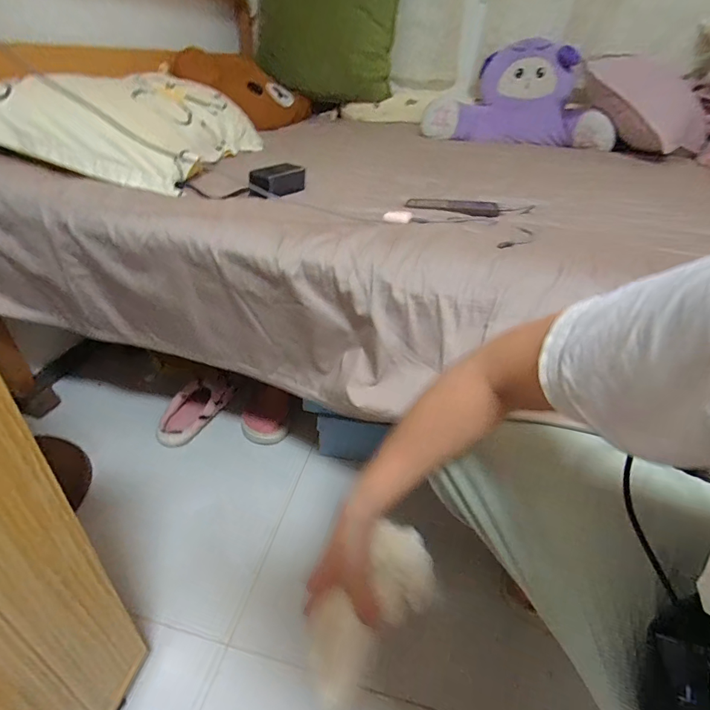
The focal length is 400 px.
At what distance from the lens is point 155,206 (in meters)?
0.63

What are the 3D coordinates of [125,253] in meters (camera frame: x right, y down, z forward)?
(-0.346, -0.153, 0.609)

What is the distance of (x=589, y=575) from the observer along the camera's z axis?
36.9cm

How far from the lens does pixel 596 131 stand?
117.5cm

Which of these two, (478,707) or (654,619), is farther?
(478,707)

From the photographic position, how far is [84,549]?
0.38 metres

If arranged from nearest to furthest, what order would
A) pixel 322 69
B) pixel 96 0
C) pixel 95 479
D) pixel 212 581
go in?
1. pixel 212 581
2. pixel 95 479
3. pixel 96 0
4. pixel 322 69

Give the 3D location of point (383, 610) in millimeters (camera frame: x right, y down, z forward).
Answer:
(31, 273, 432)

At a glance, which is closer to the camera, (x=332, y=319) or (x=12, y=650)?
(x=12, y=650)

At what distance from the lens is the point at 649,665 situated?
0.32 meters

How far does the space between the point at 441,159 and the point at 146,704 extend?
1429 millimetres

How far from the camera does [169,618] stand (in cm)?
60.2

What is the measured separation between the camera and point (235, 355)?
0.67m

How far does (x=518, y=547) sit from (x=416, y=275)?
0.34 meters

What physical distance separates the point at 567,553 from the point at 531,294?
0.975 feet

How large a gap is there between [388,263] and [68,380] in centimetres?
89.4

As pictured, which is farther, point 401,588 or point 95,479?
point 95,479

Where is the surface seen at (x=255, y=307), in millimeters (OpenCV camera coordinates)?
(-151, -72, 608)

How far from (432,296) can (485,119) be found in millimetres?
1070

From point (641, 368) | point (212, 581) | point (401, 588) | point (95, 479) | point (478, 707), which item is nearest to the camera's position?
point (641, 368)

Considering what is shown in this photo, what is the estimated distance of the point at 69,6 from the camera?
3.506ft

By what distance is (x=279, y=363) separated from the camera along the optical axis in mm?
653

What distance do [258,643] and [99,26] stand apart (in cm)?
158.4
